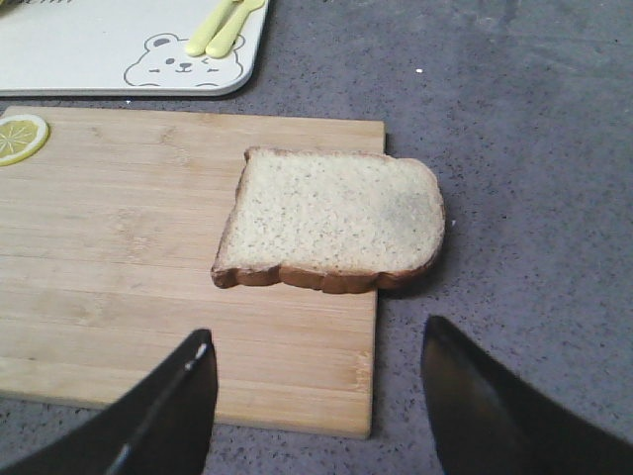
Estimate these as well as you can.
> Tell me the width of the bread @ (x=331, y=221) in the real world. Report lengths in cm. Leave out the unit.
13.7
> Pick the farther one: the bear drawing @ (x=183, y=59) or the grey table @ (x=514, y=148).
bear drawing
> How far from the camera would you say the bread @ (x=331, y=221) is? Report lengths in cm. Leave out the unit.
31.0
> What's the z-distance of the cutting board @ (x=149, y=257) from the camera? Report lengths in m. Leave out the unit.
0.320
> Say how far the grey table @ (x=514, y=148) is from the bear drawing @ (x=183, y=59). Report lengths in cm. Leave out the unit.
32.0
